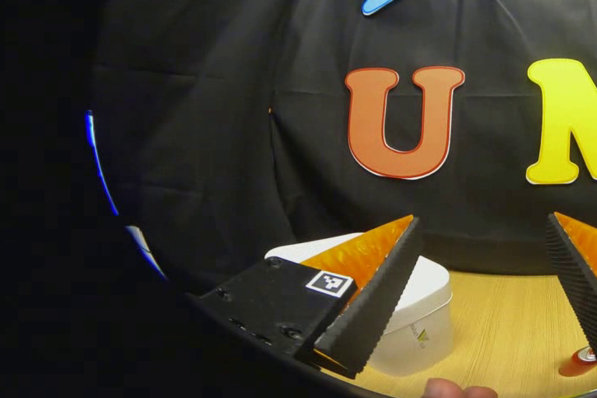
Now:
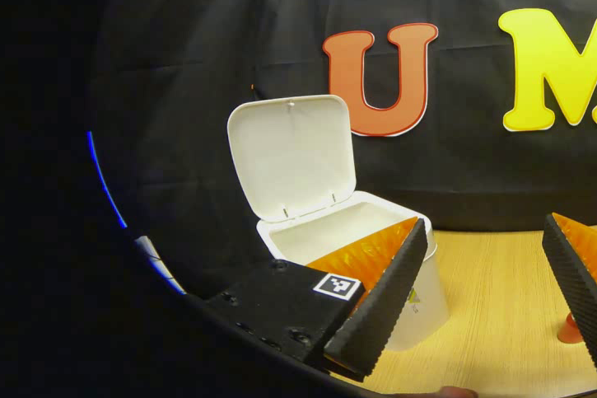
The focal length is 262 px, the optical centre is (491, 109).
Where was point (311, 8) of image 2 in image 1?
[336, 37]
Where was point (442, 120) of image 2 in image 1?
[463, 166]
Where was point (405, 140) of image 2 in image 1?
[424, 184]
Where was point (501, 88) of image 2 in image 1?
[527, 140]
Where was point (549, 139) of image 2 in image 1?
[572, 192]
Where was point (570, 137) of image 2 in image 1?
[592, 190]
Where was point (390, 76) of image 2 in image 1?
[413, 119]
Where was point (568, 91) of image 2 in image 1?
[594, 145]
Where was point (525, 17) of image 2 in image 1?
[555, 68]
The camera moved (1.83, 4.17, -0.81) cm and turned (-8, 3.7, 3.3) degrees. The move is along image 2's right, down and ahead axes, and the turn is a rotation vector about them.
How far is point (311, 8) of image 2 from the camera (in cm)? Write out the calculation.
In image 1: (336, 37)
Lens distortion: too large to triangulate
Depth by eye ≈ 55.4 cm
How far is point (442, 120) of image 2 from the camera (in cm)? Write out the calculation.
In image 1: (463, 166)
Lens distortion: too large to triangulate
Depth by eye ≈ 56.2 cm
